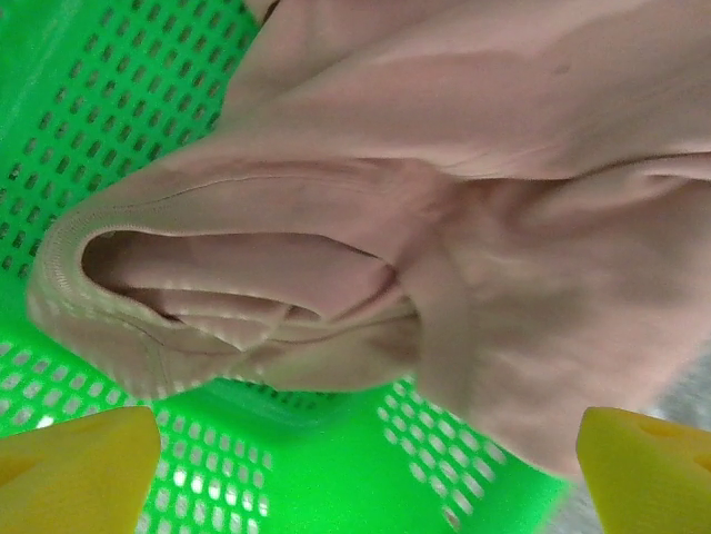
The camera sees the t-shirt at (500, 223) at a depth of 15.5 cm.
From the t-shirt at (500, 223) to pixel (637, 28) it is 7.3 cm.
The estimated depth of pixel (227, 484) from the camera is 17.8 cm.
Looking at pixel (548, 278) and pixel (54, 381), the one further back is pixel (54, 381).
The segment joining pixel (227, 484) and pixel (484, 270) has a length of 13.5 cm.
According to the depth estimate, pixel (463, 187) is 16.4 cm from the camera.
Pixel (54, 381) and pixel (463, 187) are 17.2 cm apart.
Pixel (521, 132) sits 15.0 cm from the camera.
